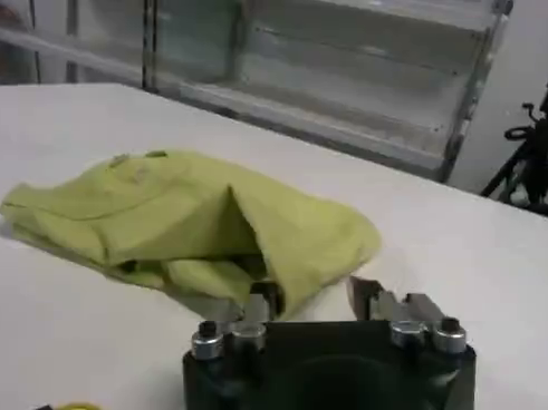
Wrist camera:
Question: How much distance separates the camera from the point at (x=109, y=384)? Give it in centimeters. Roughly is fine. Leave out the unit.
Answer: 19

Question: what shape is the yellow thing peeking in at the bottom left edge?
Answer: curved, like part of a ring

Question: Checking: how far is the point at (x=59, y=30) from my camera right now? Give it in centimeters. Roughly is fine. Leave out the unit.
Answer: 196

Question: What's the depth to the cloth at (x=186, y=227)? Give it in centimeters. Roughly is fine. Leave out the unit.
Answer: 27

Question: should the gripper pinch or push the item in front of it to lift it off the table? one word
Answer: pinch

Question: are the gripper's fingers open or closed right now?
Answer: open

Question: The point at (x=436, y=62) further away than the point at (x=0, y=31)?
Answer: no

